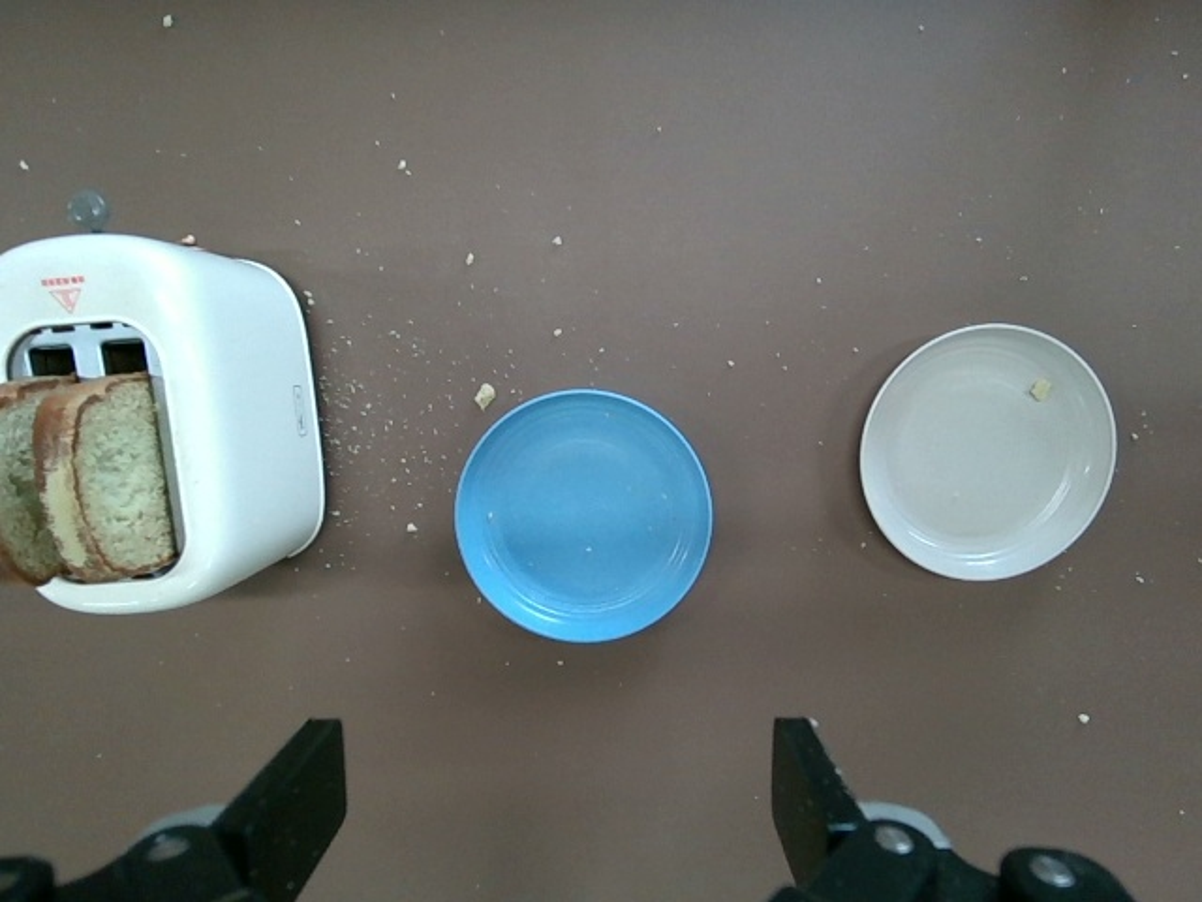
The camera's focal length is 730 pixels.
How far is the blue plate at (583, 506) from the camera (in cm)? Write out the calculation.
True size ≈ 19.8 cm
Edges: (493, 426), (673, 605)
Size in pixels = √((673 - 493)² + (605 - 426)²) = 254 px
Depth = focal length × true size / size in pixels = 730 × 19.8 / 254 = 56.9 cm
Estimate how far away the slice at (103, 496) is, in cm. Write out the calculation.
True size ≈ 10.9 cm
Edges: (87, 382), (116, 579)
Size in pixels = √((116 - 87)² + (579 - 382)²) = 199 px
Depth = focal length × true size / size in pixels = 730 × 10.9 / 199 = 40.0 cm
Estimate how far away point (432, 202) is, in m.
0.554
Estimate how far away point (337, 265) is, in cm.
55.9
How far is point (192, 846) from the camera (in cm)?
10.4
